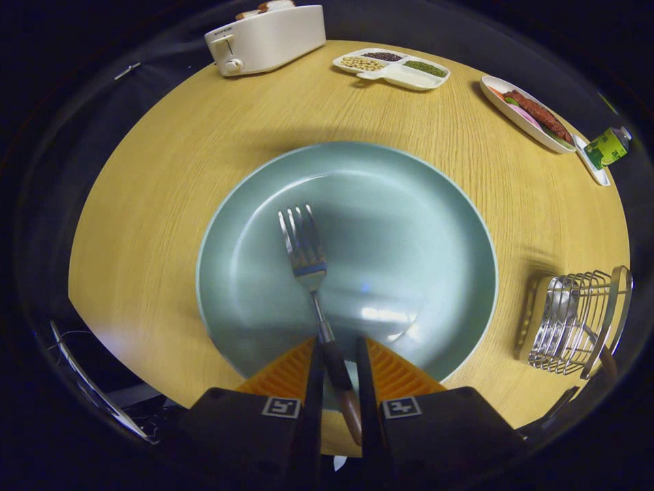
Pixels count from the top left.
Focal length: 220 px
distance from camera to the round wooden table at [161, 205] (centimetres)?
19.2 cm.
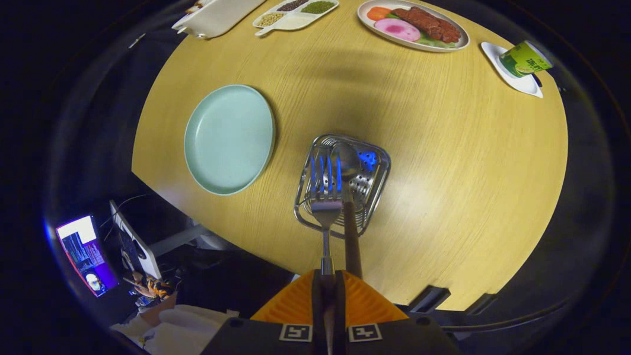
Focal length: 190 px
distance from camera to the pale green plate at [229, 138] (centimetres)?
31.9 cm.
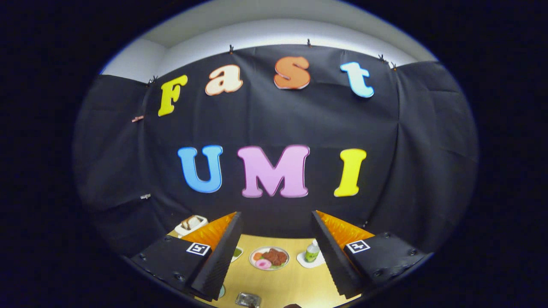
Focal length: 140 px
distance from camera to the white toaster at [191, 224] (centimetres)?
58.0 cm.
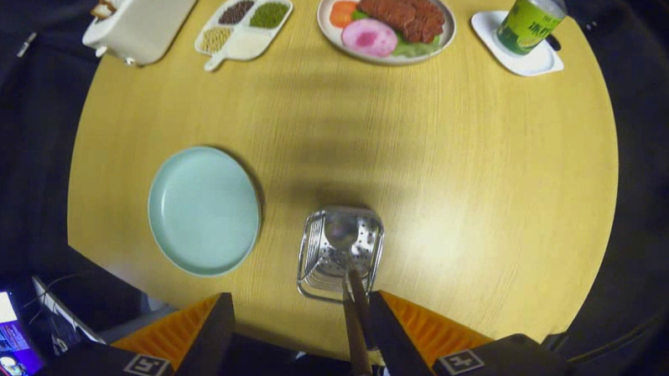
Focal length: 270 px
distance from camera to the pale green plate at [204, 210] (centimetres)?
38.0 cm.
